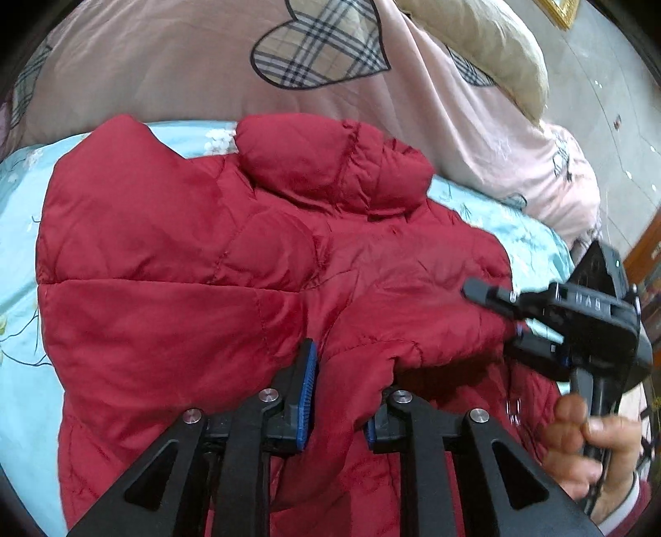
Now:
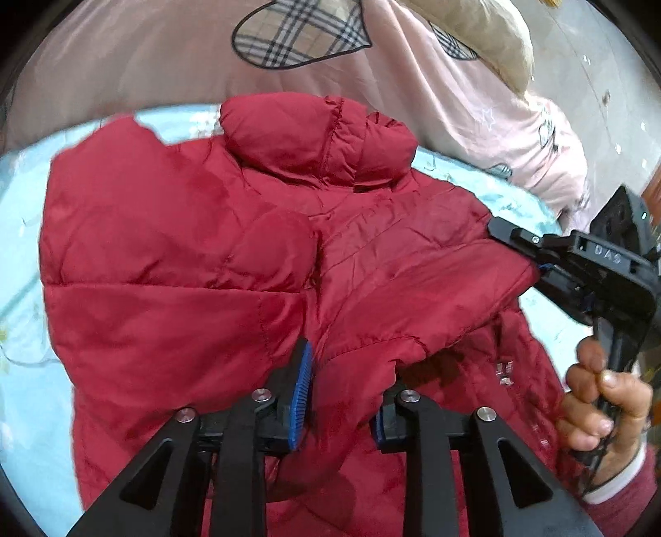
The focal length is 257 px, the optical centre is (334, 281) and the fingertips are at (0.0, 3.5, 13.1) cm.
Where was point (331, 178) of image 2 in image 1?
[345, 205]
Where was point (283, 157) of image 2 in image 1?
[297, 181]
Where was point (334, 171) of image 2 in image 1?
[348, 198]
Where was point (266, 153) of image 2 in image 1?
[280, 176]
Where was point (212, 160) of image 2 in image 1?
[225, 178]
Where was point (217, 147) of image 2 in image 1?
[230, 165]
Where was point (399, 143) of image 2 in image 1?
[415, 171]
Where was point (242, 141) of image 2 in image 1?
[256, 162]
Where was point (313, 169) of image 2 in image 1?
[327, 195]
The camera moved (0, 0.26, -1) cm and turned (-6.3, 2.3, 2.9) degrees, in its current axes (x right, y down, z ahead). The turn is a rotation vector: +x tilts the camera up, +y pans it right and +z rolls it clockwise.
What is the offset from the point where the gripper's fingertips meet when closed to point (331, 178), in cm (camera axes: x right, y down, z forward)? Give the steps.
Match in image 1: (345, 205)
Lens distortion: small
With the camera's turn undone = (345, 205) rotated by (6.3, -2.3, -2.9) degrees = (330, 173)
Disparity in y = 173 - 178 = -5 px, too small to triangulate
Depth by eye ≈ 26.0 cm
Right of the camera ≈ -0.3 cm
Down from the camera ≈ -11.0 cm
Offset = (right, down, depth) - fingertips = (-0.3, -11.0, 26.0) - (0.0, 3.5, 13.1) = (-0.3, -14.5, 12.9) cm
Is that point where the fingertips would close? no
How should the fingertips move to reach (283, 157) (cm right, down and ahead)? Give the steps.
Match in image 1: (297, 181)
Lens distortion: too large to triangulate
Depth by eye ≈ 23.1 cm
Right of the camera ≈ -5.0 cm
Down from the camera ≈ -12.3 cm
Offset = (right, down, depth) - fingertips = (-5.0, -12.3, 23.1) - (0.0, 3.5, 13.1) = (-5.0, -15.8, 10.0) cm
Is that point where the fingertips would close? no
